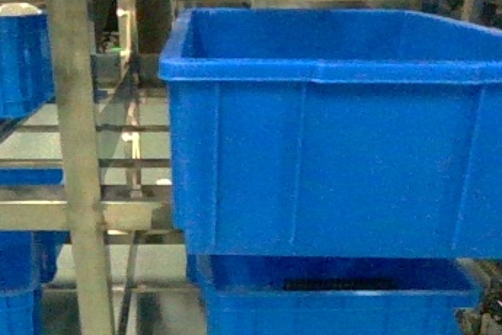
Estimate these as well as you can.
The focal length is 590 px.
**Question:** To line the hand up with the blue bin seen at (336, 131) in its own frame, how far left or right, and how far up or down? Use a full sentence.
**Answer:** The sideways and vertical offset from the gripper's axis to the blue bin seen at (336, 131) is 11.3 cm right and 13.6 cm down.

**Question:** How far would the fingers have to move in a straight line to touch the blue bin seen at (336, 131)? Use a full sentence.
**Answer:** The gap from the gripper tips to the blue bin seen at (336, 131) is around 38.2 cm.

